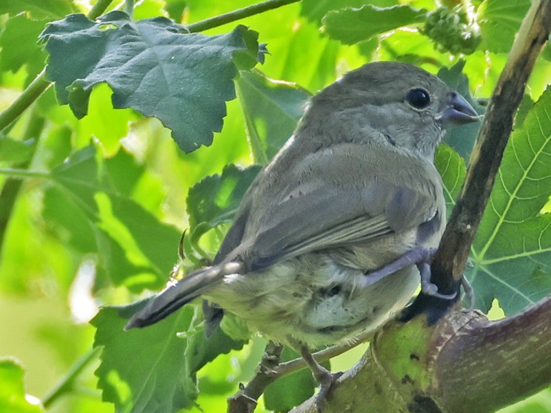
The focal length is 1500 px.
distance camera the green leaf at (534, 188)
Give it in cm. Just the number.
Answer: 42.3
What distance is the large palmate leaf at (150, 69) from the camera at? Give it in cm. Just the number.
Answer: 38.4
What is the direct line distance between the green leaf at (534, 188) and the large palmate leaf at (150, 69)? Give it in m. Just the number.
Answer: 0.114
